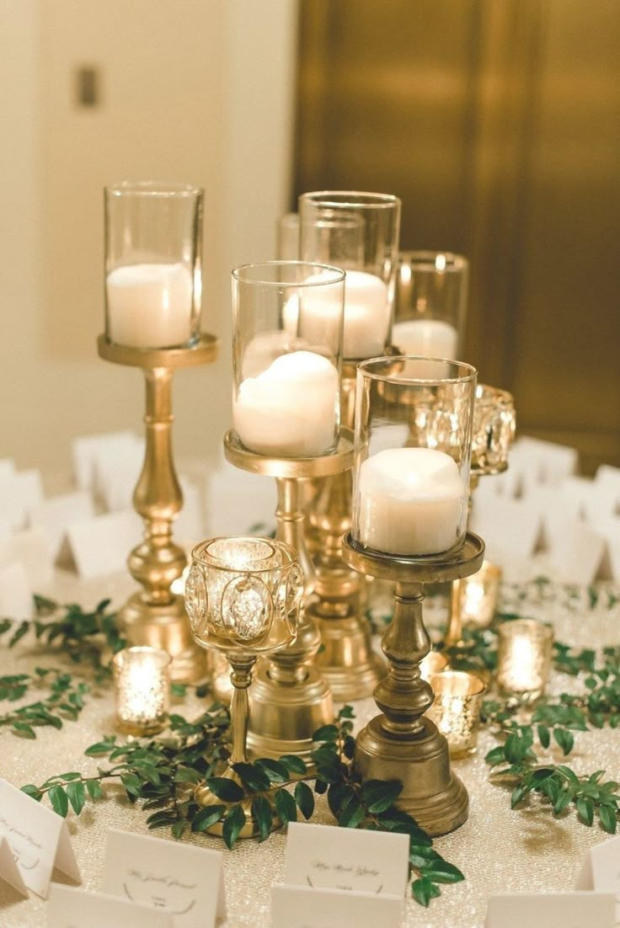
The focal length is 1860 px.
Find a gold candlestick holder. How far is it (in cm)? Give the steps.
Location: (158, 512)
Edges: (156, 348), (173, 680)
Span in the image = √((173 - 156)² + (680 - 348)²) = 332 px
True span ≈ 29.9 cm
Depth = focal length · true span / span in the image = 1860 · 29.9 / 332 = 167.5 cm
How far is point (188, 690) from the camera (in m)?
1.655
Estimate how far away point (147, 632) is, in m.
1.676
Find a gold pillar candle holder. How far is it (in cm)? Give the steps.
Location: (293, 665)
Edges: (288, 752), (291, 460)
Span in the image = √((291 - 288)² + (752 - 460)²) = 292 px
True span ≈ 23.6 cm
Depth = focal length · true span / span in the image = 1860 · 23.6 / 292 = 150.3 cm
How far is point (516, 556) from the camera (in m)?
2.003
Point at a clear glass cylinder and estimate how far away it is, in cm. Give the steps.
Location: (288, 357)
Edges: (288, 261), (288, 456)
Span in the image = 456 - 261 = 195 px
True span ≈ 15.1 cm
Depth = focal length · true span / span in the image = 1860 · 15.1 / 195 = 144.0 cm
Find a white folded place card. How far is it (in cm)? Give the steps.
Location: (346, 860)
Edges: (285, 852), (408, 866)
Span in the image = √((408 - 285)² + (866 - 852)²) = 124 px
True span ≈ 8.7 cm
Depth = focal length · true span / span in the image = 1860 · 8.7 / 124 = 130.5 cm
